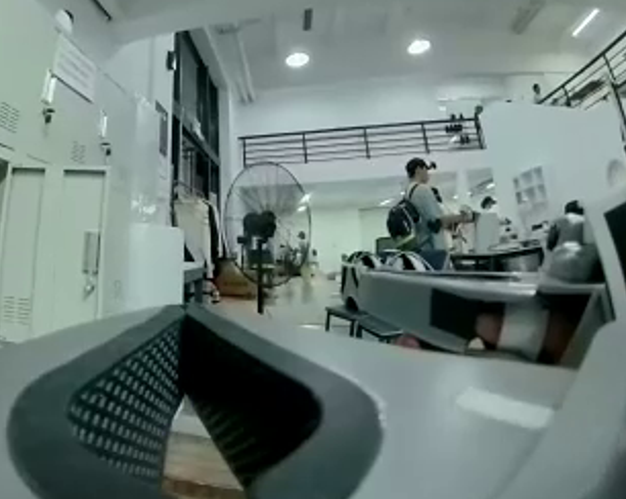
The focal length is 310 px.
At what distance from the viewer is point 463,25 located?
16.286ft

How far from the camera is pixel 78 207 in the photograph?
21.17 inches

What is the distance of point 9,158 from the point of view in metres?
0.44

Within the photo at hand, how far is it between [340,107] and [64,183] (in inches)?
245.97

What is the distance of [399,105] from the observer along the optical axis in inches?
241.64

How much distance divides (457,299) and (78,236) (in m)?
0.68

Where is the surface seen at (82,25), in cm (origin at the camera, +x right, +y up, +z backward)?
(-119.6, 122.1, -105.7)

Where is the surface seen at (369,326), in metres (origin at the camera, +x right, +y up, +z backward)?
(0.371, -0.497, -2.169)

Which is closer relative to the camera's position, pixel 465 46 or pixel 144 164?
pixel 144 164

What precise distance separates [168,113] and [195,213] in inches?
40.70

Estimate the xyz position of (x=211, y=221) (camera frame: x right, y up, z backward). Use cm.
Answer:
(-102.6, 26.2, -309.9)

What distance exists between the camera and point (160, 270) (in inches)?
50.70

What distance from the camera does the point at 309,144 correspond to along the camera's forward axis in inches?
238.98

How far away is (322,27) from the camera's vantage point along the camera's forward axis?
472.0 cm

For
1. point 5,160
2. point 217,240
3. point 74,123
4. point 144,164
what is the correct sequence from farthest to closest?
point 217,240 → point 144,164 → point 74,123 → point 5,160

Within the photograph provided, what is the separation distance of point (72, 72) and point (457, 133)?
6992mm

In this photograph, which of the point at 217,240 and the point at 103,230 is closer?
the point at 103,230

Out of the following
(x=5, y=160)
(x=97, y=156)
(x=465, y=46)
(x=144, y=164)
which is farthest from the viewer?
(x=465, y=46)

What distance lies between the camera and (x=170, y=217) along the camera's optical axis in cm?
263.6

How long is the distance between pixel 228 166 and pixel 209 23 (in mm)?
4324

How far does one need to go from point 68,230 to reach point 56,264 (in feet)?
0.27

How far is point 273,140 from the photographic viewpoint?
19.692ft
